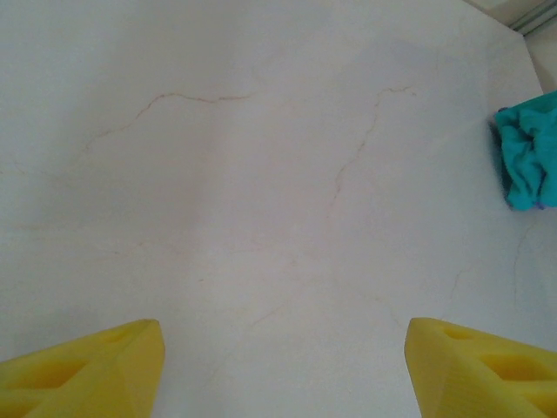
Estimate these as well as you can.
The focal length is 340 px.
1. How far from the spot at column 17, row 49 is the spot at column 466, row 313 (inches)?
Straight line: 16.2 inches.
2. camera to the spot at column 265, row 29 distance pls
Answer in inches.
Its depth is about 12.0 inches.
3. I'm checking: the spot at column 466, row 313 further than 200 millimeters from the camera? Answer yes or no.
Yes
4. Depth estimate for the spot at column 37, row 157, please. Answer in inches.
The spot at column 37, row 157 sits about 7.3 inches away.
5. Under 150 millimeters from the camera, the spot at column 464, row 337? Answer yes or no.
Yes
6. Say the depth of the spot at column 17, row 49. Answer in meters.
0.196 meters.
